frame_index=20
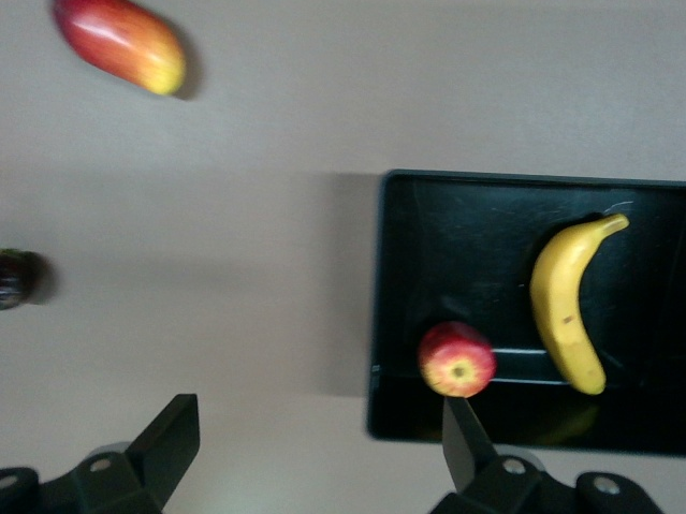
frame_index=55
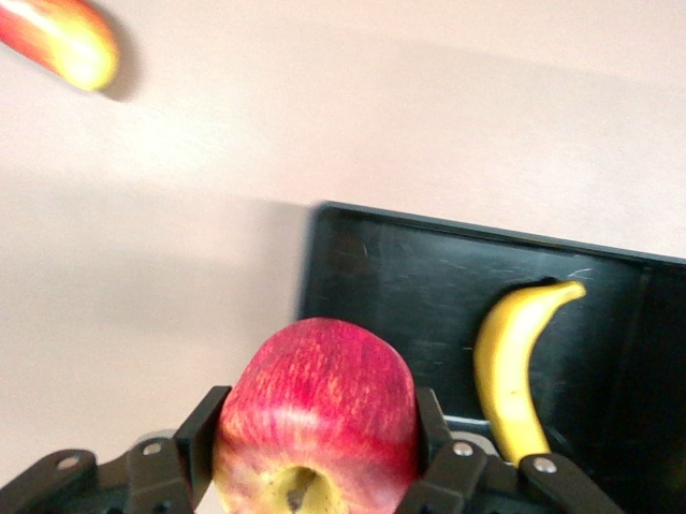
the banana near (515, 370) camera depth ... 0.353 meters
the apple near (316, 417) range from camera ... 0.114 meters
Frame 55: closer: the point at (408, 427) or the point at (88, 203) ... the point at (408, 427)
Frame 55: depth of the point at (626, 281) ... 0.380 meters
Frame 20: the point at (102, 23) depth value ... 0.344 meters
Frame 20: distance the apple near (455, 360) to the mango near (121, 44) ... 0.403 meters
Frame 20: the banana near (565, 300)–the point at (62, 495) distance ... 0.408 meters
